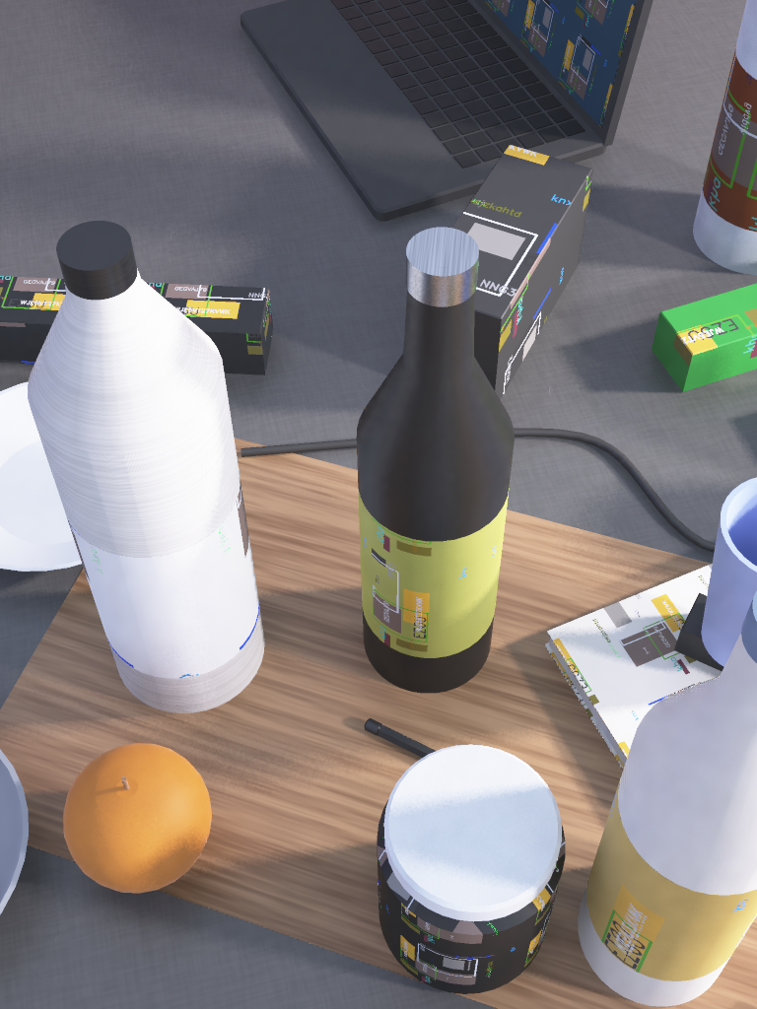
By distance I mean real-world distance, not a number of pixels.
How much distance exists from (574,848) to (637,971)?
90mm

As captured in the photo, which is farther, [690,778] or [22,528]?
[22,528]

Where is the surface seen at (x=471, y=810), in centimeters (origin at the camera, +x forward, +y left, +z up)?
(58.2, -4.2, -13.8)

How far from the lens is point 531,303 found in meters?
0.87

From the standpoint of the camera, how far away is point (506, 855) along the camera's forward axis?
1.866 feet

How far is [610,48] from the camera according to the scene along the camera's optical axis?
99.3 cm

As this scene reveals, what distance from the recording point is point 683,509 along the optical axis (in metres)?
0.82

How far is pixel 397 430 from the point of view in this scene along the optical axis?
0.59m

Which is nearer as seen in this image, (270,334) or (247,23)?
(270,334)

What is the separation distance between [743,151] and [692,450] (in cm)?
21.4

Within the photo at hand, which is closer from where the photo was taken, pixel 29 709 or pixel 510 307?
pixel 29 709

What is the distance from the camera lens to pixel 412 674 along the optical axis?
0.73 m

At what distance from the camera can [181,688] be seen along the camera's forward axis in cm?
71.5

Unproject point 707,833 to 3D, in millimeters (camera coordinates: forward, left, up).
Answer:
(486, -124, -124)

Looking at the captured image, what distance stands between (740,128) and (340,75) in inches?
14.53

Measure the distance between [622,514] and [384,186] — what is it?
347 mm

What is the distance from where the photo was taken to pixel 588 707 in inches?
28.97

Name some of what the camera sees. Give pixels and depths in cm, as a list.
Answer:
- box [522, 252]: 84.2 cm
- bottle [148, 478]: 56.9 cm
